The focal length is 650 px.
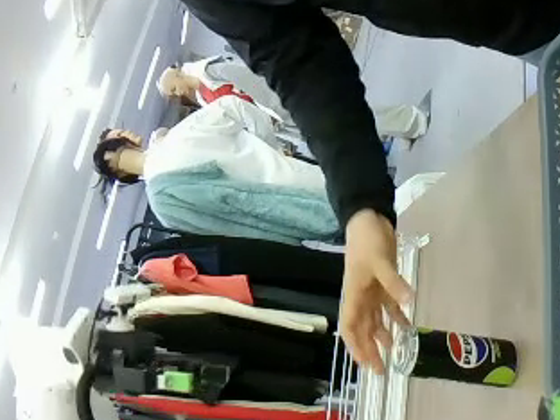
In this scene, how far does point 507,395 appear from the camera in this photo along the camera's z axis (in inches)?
27.79

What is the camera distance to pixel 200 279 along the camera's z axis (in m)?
1.867

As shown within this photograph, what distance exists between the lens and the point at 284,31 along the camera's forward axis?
81.2 cm

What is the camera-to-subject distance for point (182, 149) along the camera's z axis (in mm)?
1843

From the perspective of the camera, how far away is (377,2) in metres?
0.701

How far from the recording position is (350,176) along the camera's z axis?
78.0 cm

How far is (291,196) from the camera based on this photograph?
1.829 m

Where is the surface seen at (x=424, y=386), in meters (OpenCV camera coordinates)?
(0.216, 0.272, 0.954)

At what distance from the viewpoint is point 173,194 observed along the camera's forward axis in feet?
6.005

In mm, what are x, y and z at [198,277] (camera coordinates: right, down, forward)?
(-239, 193, 1869)

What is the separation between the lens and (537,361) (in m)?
0.660

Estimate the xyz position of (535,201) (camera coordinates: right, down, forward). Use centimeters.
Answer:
(31.0, -0.9, 74.8)
